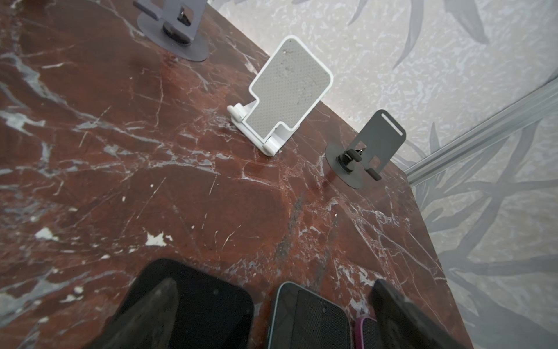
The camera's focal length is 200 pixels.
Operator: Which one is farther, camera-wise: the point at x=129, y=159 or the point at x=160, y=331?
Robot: the point at x=129, y=159
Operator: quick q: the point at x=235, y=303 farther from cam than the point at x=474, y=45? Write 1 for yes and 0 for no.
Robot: 0
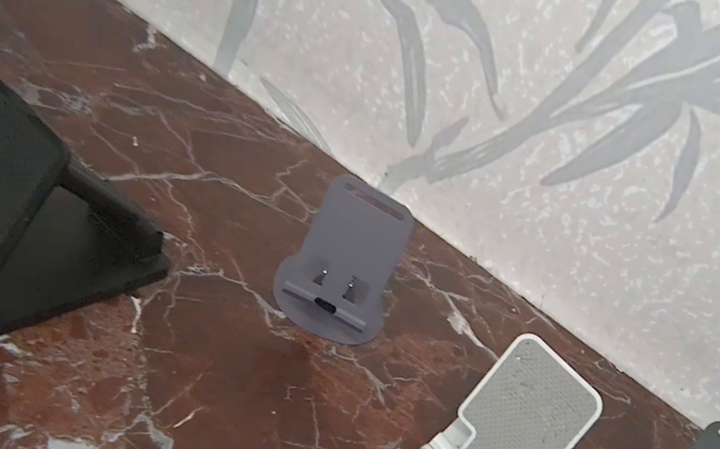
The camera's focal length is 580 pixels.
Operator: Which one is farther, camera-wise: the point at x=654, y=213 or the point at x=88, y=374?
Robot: the point at x=654, y=213
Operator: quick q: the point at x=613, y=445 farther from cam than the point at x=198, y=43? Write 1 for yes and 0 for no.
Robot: 0
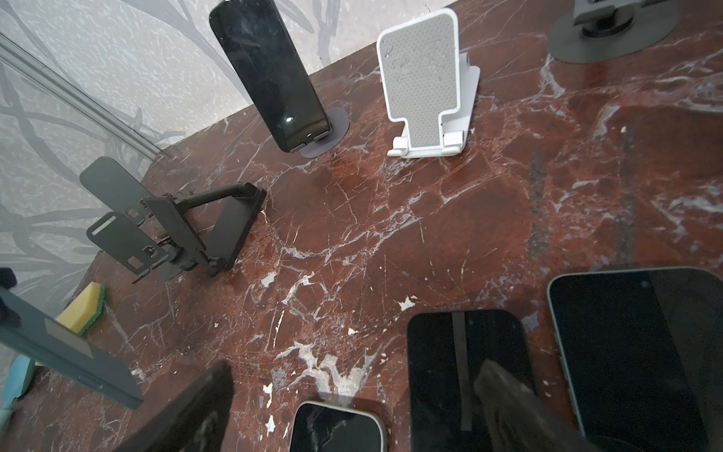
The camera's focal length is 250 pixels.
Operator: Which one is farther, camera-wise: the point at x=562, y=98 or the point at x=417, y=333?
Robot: the point at x=562, y=98
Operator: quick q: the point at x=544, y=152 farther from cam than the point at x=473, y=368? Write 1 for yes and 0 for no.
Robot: 1
